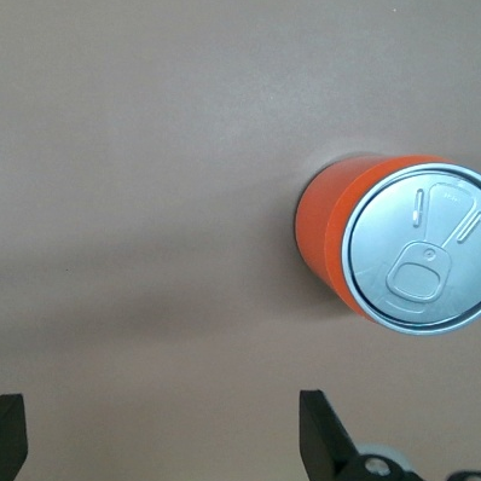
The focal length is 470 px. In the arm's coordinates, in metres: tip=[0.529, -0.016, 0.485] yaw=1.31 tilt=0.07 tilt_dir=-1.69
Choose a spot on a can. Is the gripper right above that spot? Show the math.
Can: pixel (410, 236)
Where the gripper would land: (207, 226)
Error right in the image ≈ 0.198 m
Error up in the image ≈ 0.015 m (measured parallel to the ground, though from here the point appears below the landing spot)
Image right, in the arm's axes = (cos(yaw), sin(yaw)) = (cos(1.31), sin(1.31)) = (0.258, 0.966)
Image up, in the arm's axes = (-sin(yaw), cos(yaw)) = (-0.966, 0.258)
Move = error right · image right + error up · image up = 0.198 · (0.258, 0.966) + 0.015 · (-0.966, 0.258) = (0.037, 0.195) m
Goal = tip + move = (0.529, -0.016) + (0.037, 0.195) = (0.566, 0.179) m
Distance to move = √(0.037² + 0.195²) = 0.198 m
Lined up (within 0.02 m)? 0.198 ≥ 0.02, so no
